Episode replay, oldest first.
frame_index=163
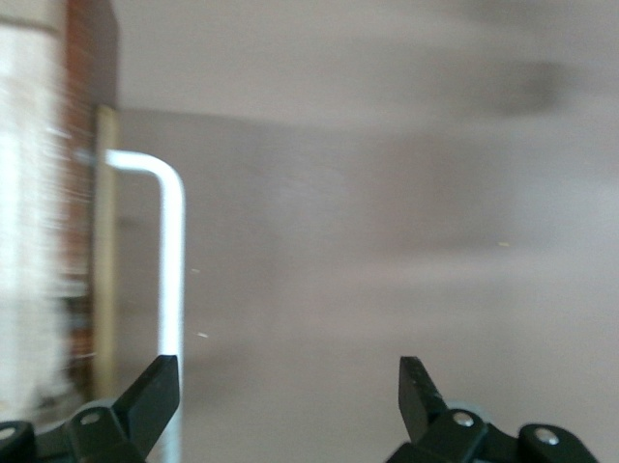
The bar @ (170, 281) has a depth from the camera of 12.4 inches.
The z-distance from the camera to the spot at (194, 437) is 12.5 inches.
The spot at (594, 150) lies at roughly 17.2 inches from the camera.
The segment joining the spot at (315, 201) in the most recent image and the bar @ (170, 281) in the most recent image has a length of 5.7 inches.
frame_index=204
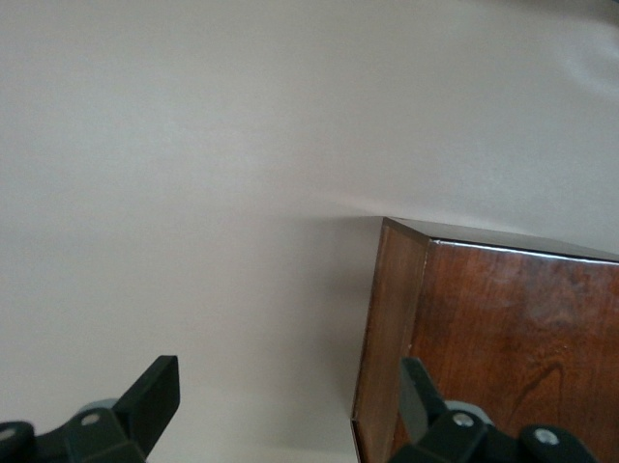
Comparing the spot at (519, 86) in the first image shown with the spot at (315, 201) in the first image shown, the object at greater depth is the spot at (519, 86) in the first image shown.
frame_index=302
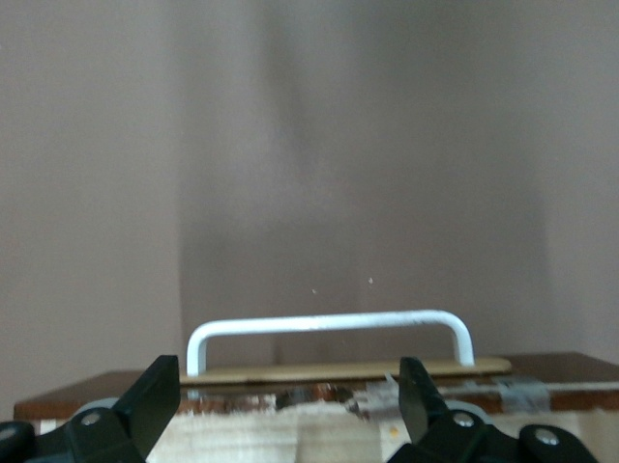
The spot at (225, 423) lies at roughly 7.5 inches from the camera.
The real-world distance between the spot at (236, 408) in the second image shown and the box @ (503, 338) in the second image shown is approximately 17.3 inches.
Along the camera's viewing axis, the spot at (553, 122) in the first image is 16.6 inches out.
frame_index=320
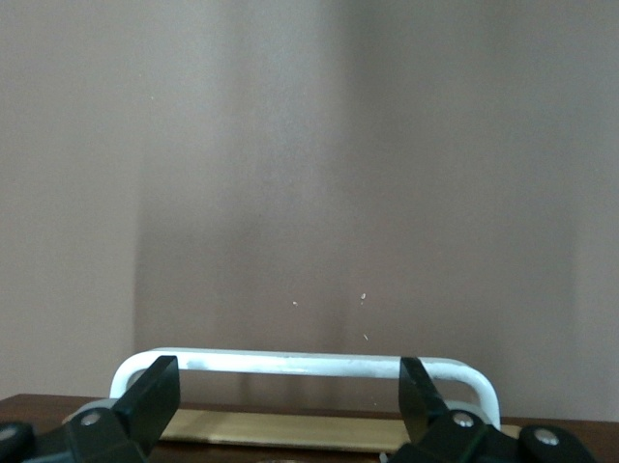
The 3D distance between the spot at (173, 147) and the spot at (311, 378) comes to 8.8 inches.
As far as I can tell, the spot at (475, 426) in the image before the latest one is 4.0 inches from the camera.
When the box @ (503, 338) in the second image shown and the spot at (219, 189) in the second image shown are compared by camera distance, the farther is the spot at (219, 189) in the second image shown.
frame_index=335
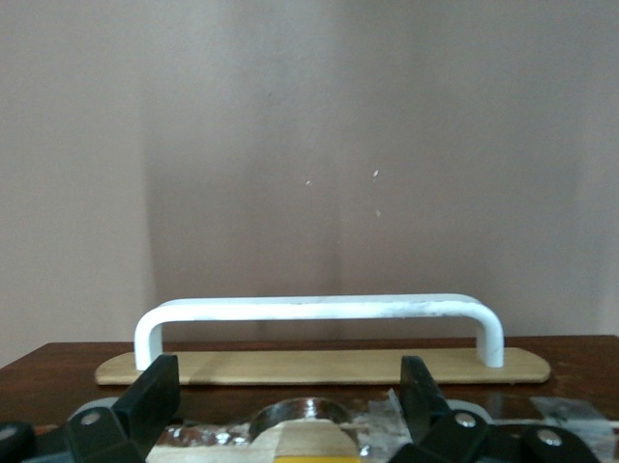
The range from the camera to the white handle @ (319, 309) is 8.1 inches.
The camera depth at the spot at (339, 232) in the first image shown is 13.9 inches.
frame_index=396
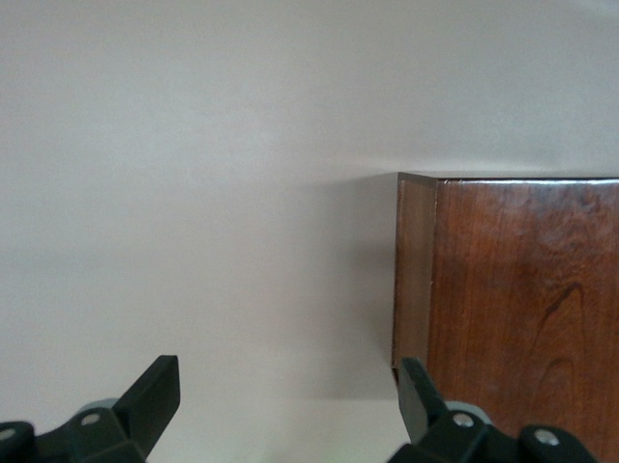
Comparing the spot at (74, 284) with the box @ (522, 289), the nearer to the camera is the box @ (522, 289).
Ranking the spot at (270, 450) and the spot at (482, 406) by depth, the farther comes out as the spot at (270, 450).
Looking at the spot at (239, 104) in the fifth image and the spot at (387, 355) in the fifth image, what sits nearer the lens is the spot at (387, 355) in the fifth image.
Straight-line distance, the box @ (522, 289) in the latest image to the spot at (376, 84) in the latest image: 14.3 inches.
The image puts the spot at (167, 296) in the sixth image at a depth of 25.8 inches.
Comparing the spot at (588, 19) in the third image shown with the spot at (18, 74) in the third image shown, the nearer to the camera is the spot at (588, 19) in the third image shown.
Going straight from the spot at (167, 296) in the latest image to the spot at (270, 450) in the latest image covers 13.9 inches.
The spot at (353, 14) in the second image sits 21.1 inches from the camera.
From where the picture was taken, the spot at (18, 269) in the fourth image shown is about 12.7 inches away.
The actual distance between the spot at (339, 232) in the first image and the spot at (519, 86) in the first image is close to 10.5 inches.
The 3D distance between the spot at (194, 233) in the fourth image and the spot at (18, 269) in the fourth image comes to 6.3 inches.
